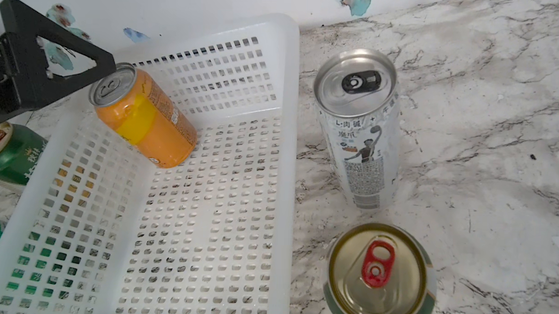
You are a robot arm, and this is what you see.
(1) Looking at the picture, what's the actual width of the tall silver can at (357, 81) (m)?
Solution: Approx. 0.051m
(2) In the real world, how long is the tall silver can at (357, 81) (m)?
Solution: Approx. 0.135m
(3) what depth is the tall silver can at (357, 81) at
(in m)
Solution: Approx. 0.199m
